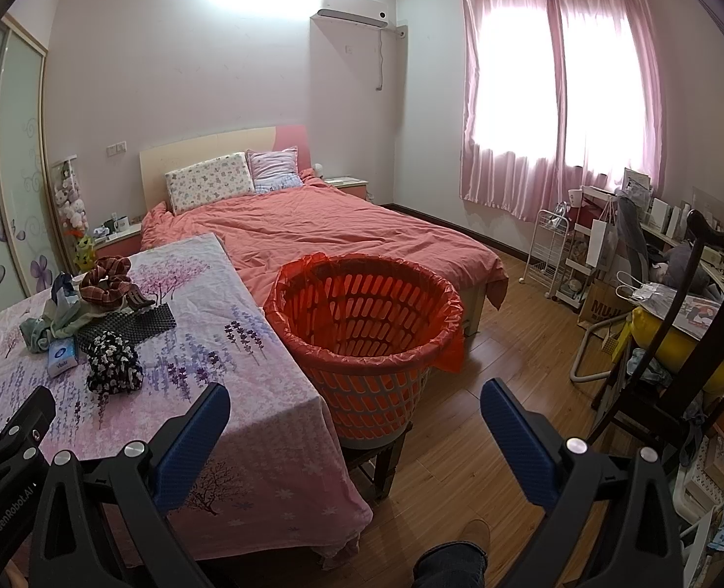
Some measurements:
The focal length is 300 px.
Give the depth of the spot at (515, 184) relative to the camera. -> 2.12 m
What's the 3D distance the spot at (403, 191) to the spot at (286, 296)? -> 3.09 m
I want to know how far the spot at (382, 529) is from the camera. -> 0.68 m
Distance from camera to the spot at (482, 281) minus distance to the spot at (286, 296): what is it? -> 0.78 m
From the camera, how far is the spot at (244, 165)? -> 2.10 m
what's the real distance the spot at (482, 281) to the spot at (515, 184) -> 1.42 m
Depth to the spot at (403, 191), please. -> 3.24 m
